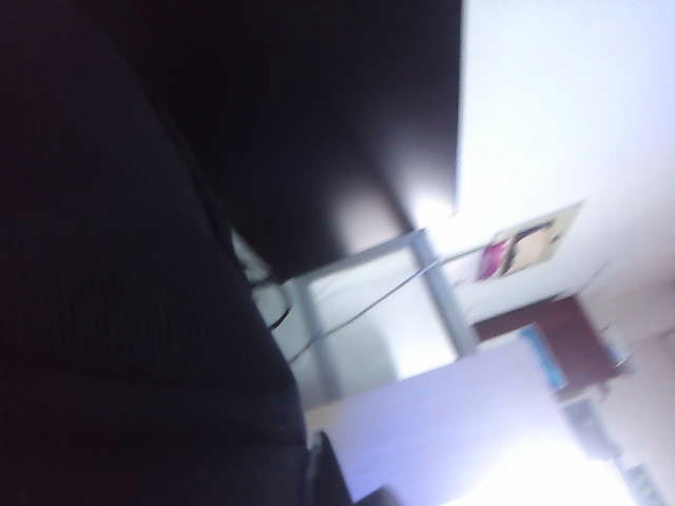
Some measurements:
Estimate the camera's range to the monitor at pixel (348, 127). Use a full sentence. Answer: In this image, the depth of the monitor at pixel (348, 127) is roughly 540 mm.
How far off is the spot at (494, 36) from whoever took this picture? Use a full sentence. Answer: The camera sees the spot at (494, 36) at a depth of 700 mm.
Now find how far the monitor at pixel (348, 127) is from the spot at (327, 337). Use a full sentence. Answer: The straight-line distance between the spot at (327, 337) and the monitor at pixel (348, 127) is 518 mm.
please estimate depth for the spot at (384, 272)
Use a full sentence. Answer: The range from the camera to the spot at (384, 272) is 980 mm.
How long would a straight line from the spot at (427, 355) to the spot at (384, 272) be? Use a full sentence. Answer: The spot at (427, 355) and the spot at (384, 272) sit about 228 mm from each other.
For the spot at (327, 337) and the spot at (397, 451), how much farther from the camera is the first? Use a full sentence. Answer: The difference in camera distance, the spot at (327, 337) minus the spot at (397, 451), is 198 mm.
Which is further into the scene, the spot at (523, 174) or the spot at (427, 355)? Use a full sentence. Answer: Between the spot at (523, 174) and the spot at (427, 355), the one lying at greater depth is the spot at (523, 174).
